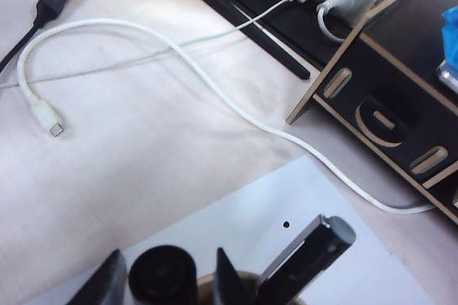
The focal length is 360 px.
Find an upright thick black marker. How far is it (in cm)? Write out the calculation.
Pixel: (162, 273)
Edge pixels: (129, 274), (196, 274)
Size in the image = 196 - 129 = 67 px
Physical size: about 1.8 cm
Distance from the camera = focal length * physical size / size in the image = 360 * 1.8 / 67 = 9.7 cm
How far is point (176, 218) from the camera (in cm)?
24.6
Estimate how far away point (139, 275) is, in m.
0.097
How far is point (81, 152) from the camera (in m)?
0.258
